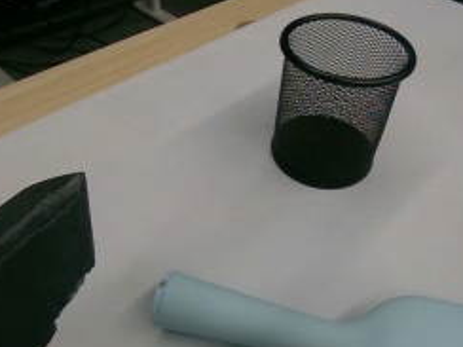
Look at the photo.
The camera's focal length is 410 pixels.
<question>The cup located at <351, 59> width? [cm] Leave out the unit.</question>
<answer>7.5</answer>
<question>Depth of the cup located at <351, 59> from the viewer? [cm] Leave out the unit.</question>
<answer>31.6</answer>
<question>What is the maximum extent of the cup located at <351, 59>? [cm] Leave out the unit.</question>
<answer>12.6</answer>
